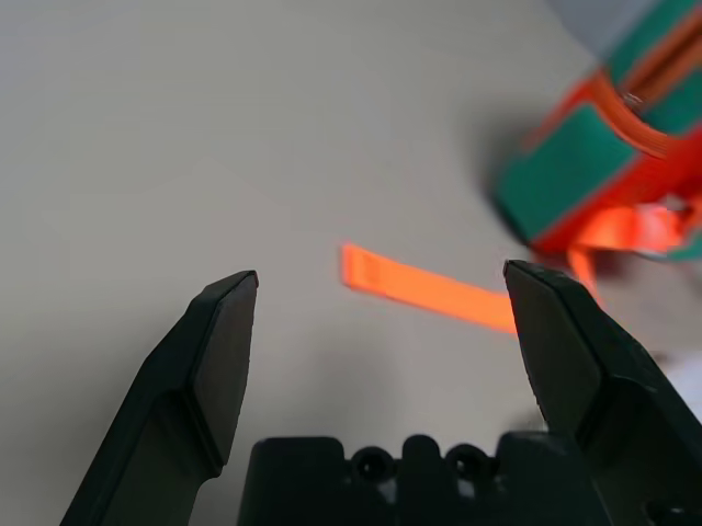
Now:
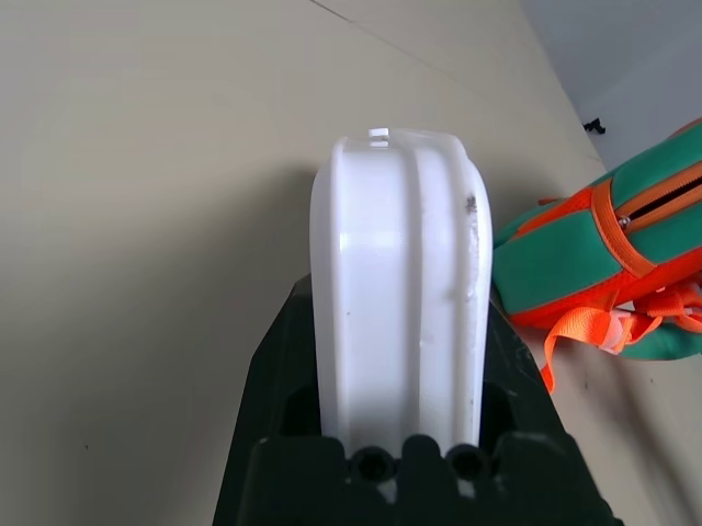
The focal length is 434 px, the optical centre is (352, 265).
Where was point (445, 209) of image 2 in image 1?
moved
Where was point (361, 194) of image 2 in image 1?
moved
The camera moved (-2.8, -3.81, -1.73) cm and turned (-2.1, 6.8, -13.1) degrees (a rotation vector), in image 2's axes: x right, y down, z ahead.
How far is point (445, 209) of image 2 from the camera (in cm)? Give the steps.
In image 1: it moved, so can't triangulate
Depth ≈ 7.2 cm
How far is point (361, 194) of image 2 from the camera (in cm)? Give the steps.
In image 1: it moved, so can't triangulate
Depth ≈ 7.3 cm
